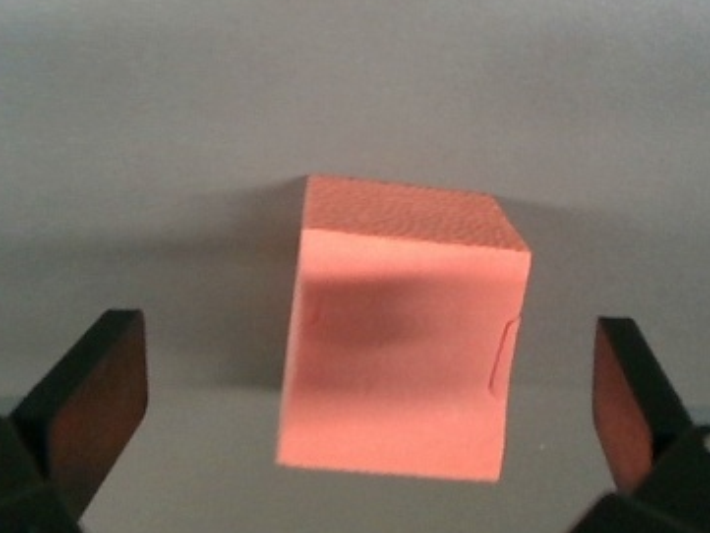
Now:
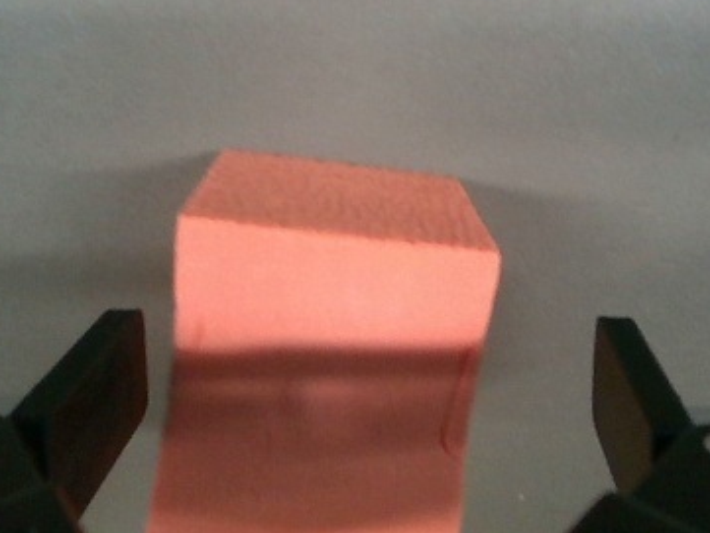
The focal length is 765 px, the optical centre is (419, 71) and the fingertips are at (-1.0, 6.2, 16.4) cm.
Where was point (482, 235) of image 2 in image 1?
[516, 238]
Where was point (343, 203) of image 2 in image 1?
[411, 216]
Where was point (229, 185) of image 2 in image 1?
[326, 204]
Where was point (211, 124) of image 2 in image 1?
[296, 149]
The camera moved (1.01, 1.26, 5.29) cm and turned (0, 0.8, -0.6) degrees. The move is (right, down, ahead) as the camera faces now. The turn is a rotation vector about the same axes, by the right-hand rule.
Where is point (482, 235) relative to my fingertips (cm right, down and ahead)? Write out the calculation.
Same point in image 1: (516, 238)
Lens distortion: small
Without the rotation = (516, 238) rotated by (0, -0.8, 0.6) degrees = (503, 239)
Shift in x = 503 − 482 = 21 px
Pixels from centre = 503 − 419 = 84 px
Depth = (focal length × move right − pixels from centre × move ahead) / shift = (765 × 1.01 − 84 × 5.29) / 21 = (772.65 − 444.36) / 21 = 328.29 / 21 = 15.6 cm
Right of the camera = (x − centre x) × depth / focal length = (482 − 419) × 15.6 / 765 = 1.3 cm
Down from the camera = (y − centre y) × depth / focal length = (235 − 71) × 15.6 / 765 = 3.3 cm
Offset = (right, down, depth) − fingertips = (1.3, 3.3, 15.6) − (-1.0, 6.2, 16.4) = (2.3, -2.9, -0.8) cm
Is that point where the fingertips would close? no
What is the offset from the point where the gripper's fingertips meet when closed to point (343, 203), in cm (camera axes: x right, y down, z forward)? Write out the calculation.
Same point in image 1: (411, 216)
Lens distortion: small
Without the rotation = (411, 216) rotated by (0, -0.8, 0.6) degrees = (399, 216)
Shift in x = 399 − 343 = 56 px
Pixels from centre = 399 − 419 = -20 px
Depth = (focal length × move right − pixels from centre × move ahead) / shift = (765 × 1.01 − (-20) × 5.29) / 56 = (772.65 − (-105.8)) / 56 = 878.45 / 56 = 15.7 cm
Right of the camera = (x − centre x) × depth / focal length = (343 − 419) × 15.7 / 765 = -1.6 cm
Down from the camera = (y − centre y) × depth / focal length = (203 − 71) × 15.7 / 765 = 2.7 cm
Offset = (right, down, depth) − fingertips = (-1.6, 2.7, 15.7) − (-1.0, 6.2, 16.4) = (-0.6, -3.5, -0.7) cm
Is that point where the fingertips would close? no
